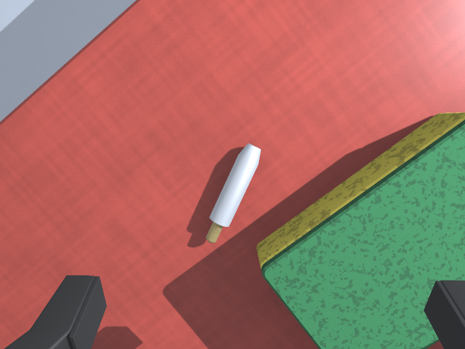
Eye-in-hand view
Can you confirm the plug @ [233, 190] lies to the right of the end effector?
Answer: No.
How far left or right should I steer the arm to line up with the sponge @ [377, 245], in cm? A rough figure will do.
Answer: Right by 5 cm.
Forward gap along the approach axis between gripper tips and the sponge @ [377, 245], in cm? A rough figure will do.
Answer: 4 cm.
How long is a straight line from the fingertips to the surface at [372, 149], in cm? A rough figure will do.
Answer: 11 cm.
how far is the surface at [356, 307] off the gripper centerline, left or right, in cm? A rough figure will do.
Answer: Right by 4 cm.
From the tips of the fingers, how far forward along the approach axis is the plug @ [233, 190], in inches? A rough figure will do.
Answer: 3 in.
